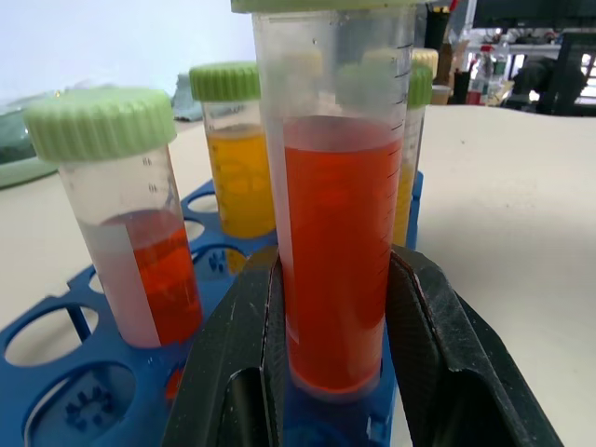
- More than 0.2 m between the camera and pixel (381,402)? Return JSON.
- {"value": false}
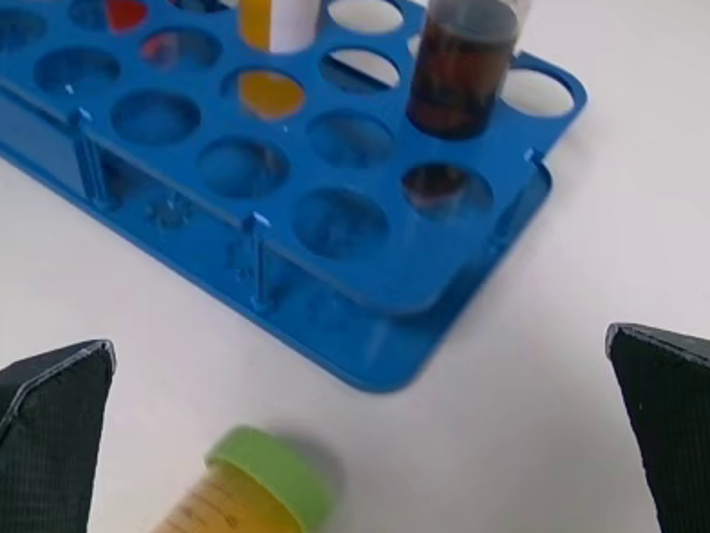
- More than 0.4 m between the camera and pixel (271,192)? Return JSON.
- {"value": false}
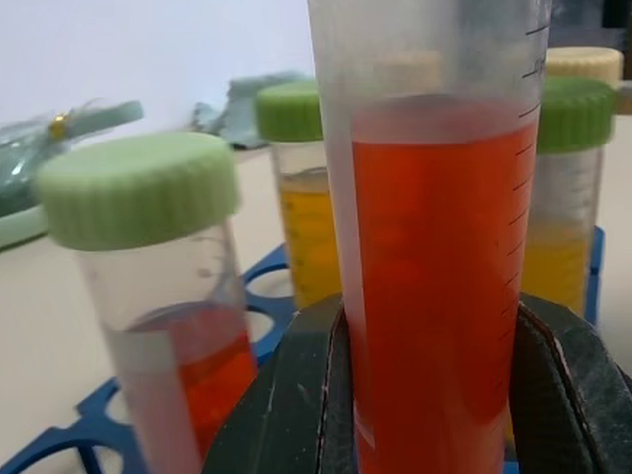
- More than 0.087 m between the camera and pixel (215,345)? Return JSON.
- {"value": true}
